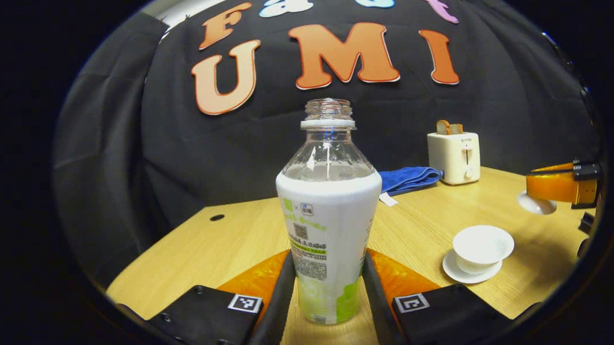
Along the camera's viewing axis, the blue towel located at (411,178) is 472 mm out.
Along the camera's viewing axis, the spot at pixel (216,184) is 659 mm out.
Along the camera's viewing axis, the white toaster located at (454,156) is 394 mm out.
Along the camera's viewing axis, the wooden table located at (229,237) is 391 mm out.
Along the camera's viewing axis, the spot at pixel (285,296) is 89 mm out.
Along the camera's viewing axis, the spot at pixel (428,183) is 446 mm out.
